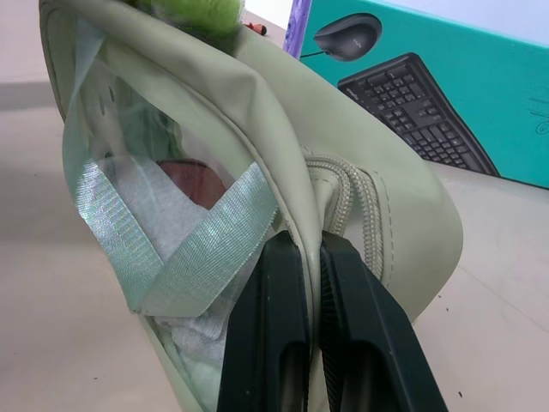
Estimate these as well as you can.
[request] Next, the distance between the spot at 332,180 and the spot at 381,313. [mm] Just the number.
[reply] 47
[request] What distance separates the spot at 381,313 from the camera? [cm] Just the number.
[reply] 6.5
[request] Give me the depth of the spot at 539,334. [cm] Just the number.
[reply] 26.4
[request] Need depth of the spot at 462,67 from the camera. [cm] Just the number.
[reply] 38.2
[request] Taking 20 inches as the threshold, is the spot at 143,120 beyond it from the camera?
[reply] No
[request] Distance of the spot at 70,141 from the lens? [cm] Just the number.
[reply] 17.6
